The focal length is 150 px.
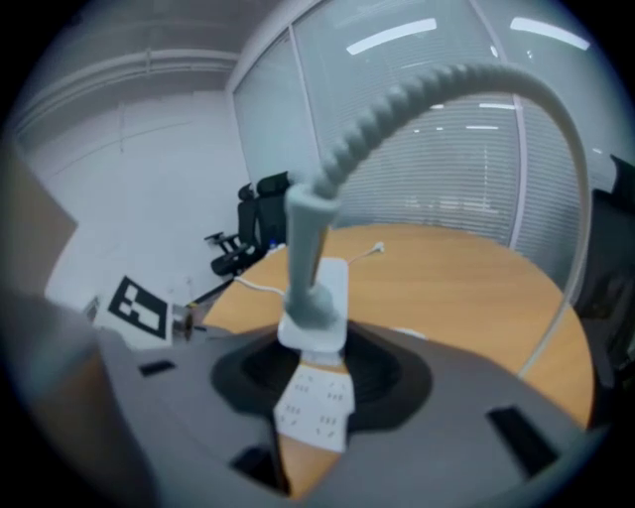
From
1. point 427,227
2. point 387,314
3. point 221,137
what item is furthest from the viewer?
point 221,137

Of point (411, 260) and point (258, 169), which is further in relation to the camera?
point (258, 169)

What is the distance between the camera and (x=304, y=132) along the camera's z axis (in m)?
0.869

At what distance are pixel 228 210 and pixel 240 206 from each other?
0.196m

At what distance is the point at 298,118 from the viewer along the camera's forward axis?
0.838 metres

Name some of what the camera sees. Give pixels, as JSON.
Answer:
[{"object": "white charger", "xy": [336, 277]}]

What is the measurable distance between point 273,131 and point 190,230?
133.9 cm

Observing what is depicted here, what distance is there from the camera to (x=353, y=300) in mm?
304

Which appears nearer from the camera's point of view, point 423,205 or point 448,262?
point 448,262

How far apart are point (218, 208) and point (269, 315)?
1749 millimetres

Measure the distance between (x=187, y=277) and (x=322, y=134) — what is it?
1.951 metres

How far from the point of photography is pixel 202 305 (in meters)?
1.431

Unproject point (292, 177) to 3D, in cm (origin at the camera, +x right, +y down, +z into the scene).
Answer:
(-24.1, -58.9, 113.1)

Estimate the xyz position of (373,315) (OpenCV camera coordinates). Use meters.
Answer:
(0.096, 0.121, 0.257)

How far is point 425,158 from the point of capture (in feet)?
1.737

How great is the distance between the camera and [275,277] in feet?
1.467

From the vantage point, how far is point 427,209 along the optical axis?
0.624 m

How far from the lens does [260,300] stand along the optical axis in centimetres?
35.2
